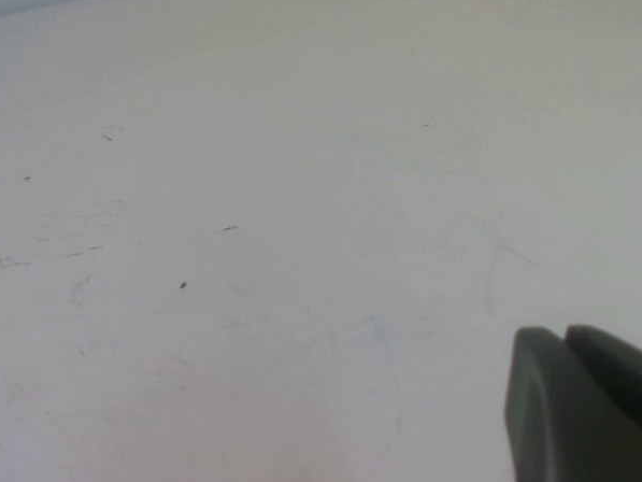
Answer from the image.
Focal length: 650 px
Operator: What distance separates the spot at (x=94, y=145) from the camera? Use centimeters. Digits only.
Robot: 49
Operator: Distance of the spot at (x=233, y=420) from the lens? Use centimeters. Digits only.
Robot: 28
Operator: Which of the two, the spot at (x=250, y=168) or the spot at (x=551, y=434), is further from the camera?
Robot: spot at (x=250, y=168)
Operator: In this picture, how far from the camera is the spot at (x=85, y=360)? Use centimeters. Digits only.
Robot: 32
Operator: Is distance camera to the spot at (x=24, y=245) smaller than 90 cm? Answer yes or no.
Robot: yes
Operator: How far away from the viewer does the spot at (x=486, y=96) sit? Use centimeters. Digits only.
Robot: 46
